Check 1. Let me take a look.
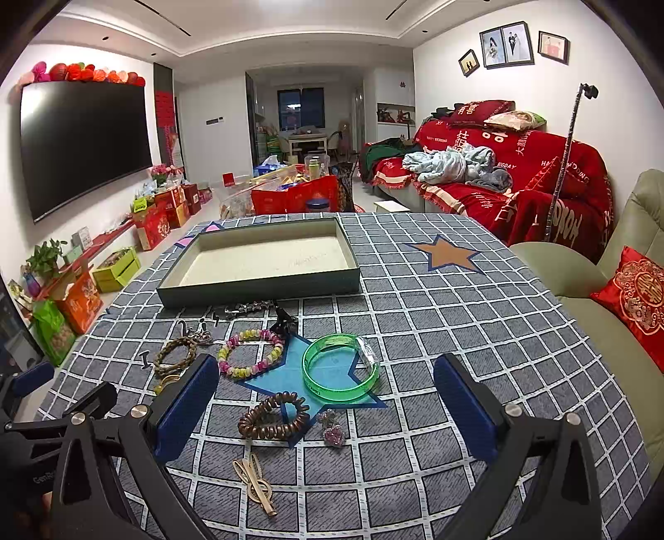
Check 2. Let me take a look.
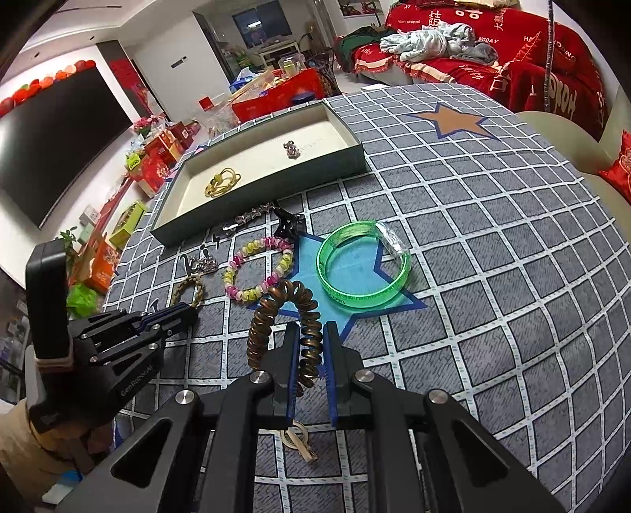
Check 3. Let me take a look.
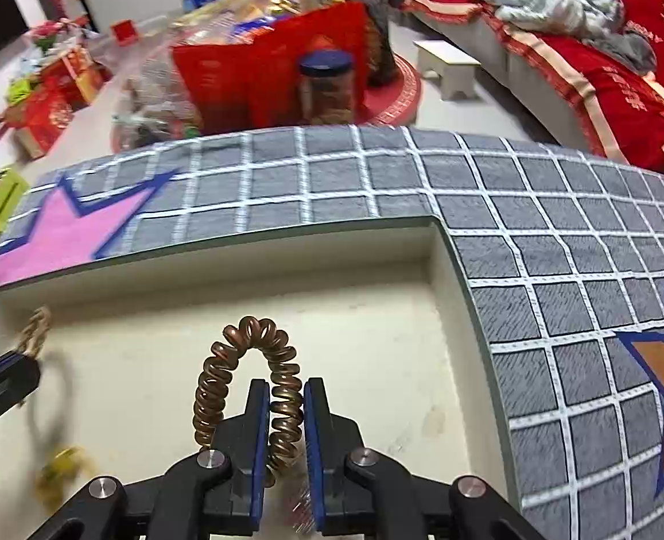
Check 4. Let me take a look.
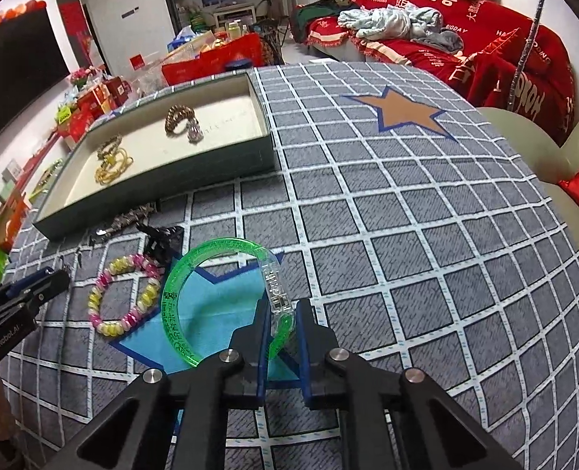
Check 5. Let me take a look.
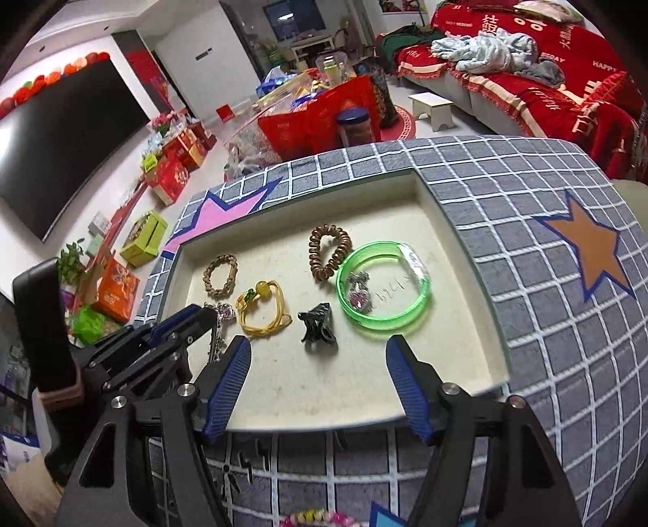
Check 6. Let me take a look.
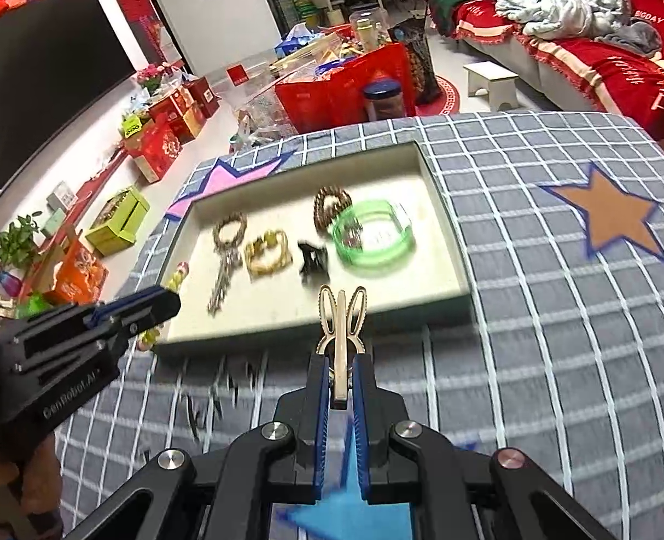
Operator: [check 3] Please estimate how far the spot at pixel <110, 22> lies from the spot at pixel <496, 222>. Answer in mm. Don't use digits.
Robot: four thousand six hundred fifty-six millimetres
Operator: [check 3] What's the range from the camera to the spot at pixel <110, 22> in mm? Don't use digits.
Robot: two thousand seven hundred fifty-six millimetres
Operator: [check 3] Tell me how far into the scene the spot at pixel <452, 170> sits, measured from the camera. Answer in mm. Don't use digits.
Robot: two hundred forty-three millimetres
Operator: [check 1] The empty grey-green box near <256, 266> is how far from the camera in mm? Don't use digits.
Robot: four hundred twelve millimetres
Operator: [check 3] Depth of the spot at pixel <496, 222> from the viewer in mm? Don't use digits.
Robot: two hundred fourteen millimetres
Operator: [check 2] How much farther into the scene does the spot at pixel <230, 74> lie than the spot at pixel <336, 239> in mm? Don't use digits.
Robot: three thousand three hundred twenty-five millimetres
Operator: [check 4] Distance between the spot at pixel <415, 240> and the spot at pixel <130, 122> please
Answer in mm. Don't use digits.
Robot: four hundred twelve millimetres
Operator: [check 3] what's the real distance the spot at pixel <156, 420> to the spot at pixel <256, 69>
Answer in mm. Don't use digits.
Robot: five hundred three millimetres
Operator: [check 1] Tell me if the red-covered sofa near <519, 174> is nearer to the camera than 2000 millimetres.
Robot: yes
